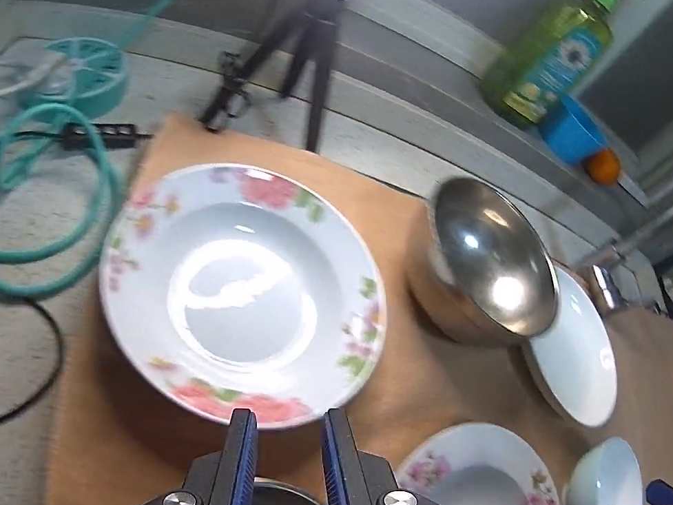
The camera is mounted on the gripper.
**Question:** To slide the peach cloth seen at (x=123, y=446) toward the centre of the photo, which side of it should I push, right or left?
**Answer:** Left.

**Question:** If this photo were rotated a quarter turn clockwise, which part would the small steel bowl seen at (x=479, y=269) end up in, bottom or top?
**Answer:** Bottom.

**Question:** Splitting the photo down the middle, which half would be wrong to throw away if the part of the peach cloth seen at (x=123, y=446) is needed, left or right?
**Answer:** Left.

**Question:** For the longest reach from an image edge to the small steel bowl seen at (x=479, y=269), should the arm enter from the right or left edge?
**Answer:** Left.

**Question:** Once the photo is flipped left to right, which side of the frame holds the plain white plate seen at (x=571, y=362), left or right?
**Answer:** Left.

